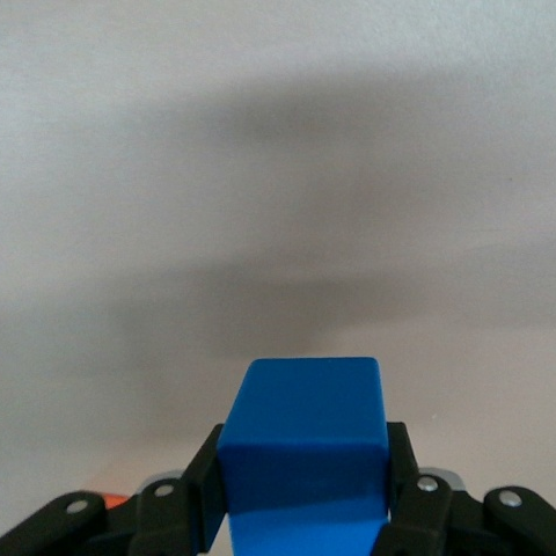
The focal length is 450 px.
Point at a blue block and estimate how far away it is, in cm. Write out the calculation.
Position in the image: (300, 446)
Edges: (217, 456), (389, 456)
Size in the image = 389 - 217 = 172 px
Real size ≈ 5.0 cm
Depth = focal length * real size / size in the image = 450 * 5.0 / 172 = 13.1 cm
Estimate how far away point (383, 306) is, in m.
0.28
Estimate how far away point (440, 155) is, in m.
0.24
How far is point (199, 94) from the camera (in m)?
0.24
